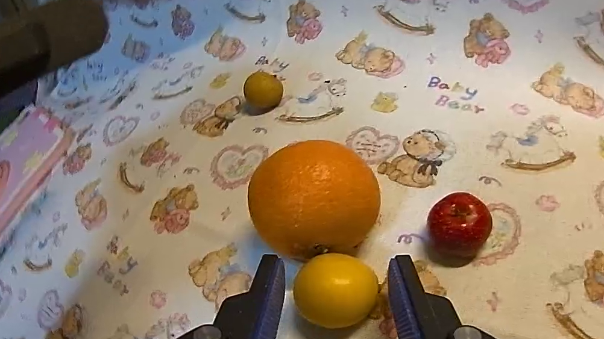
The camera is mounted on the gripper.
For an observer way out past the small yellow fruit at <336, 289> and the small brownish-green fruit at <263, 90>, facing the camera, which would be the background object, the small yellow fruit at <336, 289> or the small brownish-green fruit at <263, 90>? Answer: The small yellow fruit.
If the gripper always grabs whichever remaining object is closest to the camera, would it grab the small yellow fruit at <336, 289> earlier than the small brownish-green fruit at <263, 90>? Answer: Yes.
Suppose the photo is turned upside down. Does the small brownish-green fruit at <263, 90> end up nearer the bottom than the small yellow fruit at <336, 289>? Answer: Yes.
